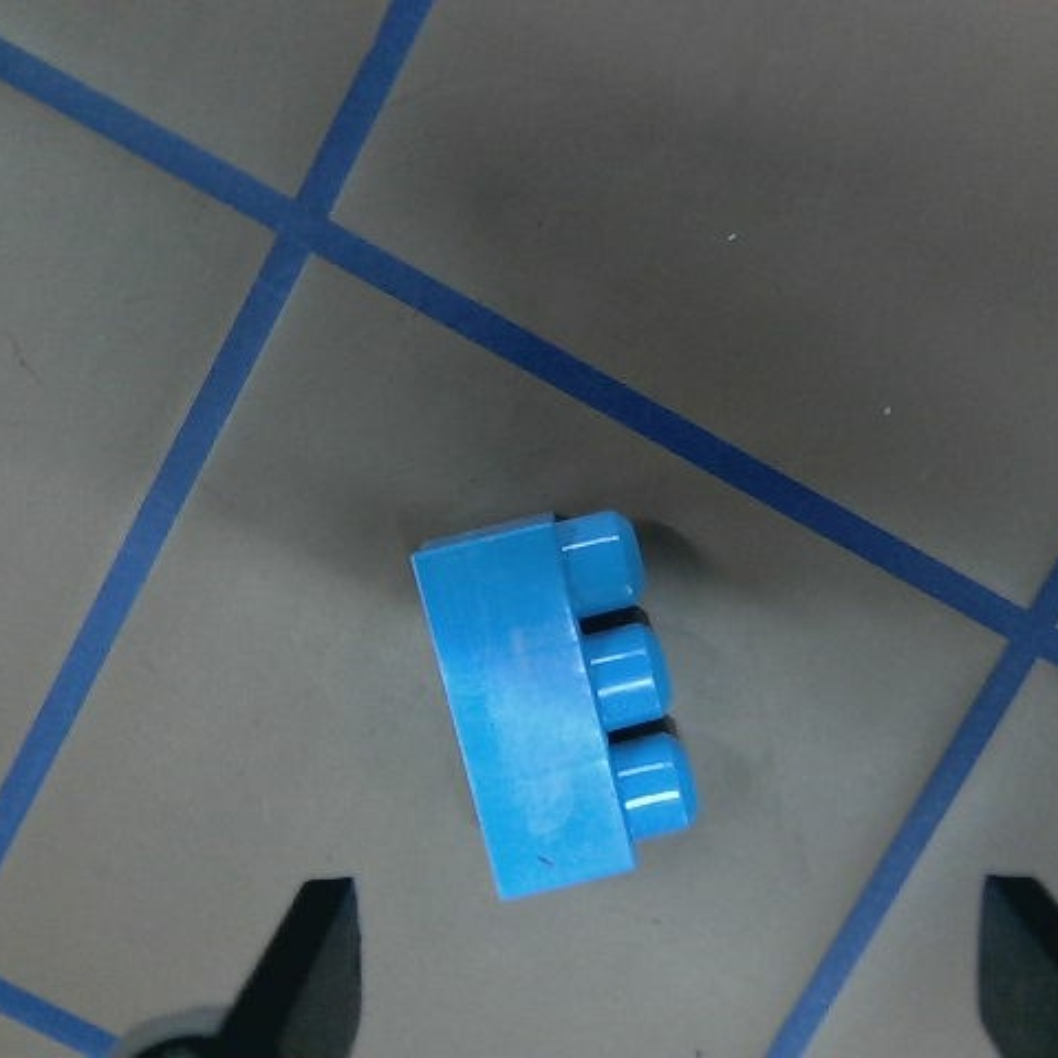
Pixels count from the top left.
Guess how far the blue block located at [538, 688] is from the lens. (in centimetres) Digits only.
26.1

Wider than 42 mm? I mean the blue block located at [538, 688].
yes

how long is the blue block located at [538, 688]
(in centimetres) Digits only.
9.6

